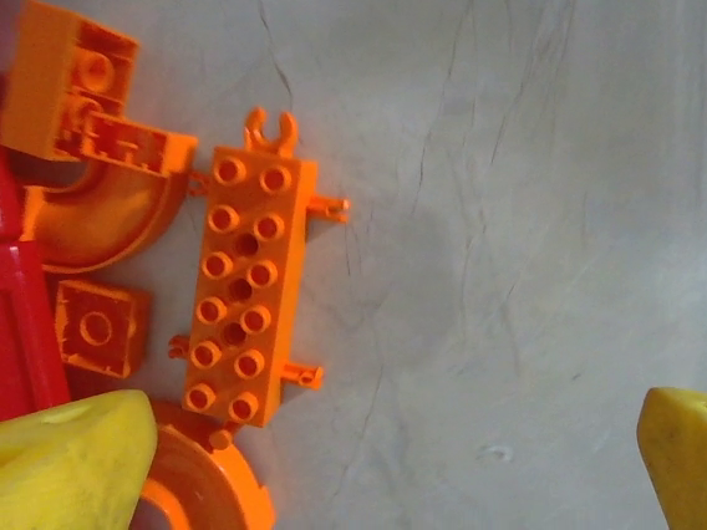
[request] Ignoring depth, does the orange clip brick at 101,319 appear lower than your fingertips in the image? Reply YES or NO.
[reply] NO
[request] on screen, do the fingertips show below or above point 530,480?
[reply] above
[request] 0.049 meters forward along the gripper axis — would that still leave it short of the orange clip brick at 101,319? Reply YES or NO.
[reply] YES
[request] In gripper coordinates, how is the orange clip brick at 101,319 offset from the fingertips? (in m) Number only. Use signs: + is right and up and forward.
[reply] (-0.110, -0.037, 0.082)
